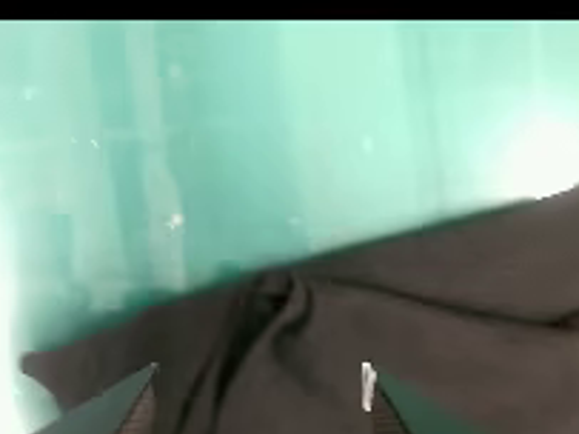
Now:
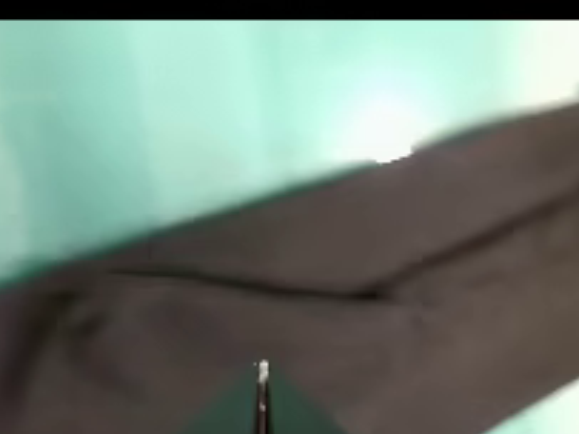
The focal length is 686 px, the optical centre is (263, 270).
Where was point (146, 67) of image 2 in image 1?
[374, 100]
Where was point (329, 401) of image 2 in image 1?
[534, 427]
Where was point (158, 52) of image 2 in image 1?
[385, 87]
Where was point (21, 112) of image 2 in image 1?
[266, 141]
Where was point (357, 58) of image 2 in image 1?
[574, 89]
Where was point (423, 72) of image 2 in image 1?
out of view
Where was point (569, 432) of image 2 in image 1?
out of view
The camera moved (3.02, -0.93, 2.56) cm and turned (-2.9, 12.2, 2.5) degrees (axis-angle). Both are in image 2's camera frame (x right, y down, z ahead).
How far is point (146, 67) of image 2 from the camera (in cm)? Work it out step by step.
Same point in image 1: (374, 100)
Lens distortion: small
With the camera's turn undone = (374, 100) rotated by (2.9, -12.2, -2.5) degrees = (219, 63)
Shift in x = 219 - 146 = 73 px
Pixels from centre = 219 - 263 = -44 px
Depth = (focal length * move right - pixels from centre * move ahead) / shift = (686 * 3.02 - (-44) * 2.56) / 73 = (2071.72 - (-112.64)) / 73 = 2184.36 / 73 = 29.9 cm
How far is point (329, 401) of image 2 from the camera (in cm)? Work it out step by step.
Same point in image 1: (534, 427)
Lens distortion: small
With the camera's turn undone = (534, 427) rotated by (2.9, -12.2, -2.5) degrees = (380, 375)
Shift in x = 380 - 329 = 51 px
Pixels from centre = 380 - 263 = 117 px
Depth = (focal length * move right - pixels from centre * move ahead) / shift = (686 * 3.02 - 117 * 2.56) / 51 = (2071.72 - 299.52) / 51 = 1772.2 / 51 = 34.7 cm
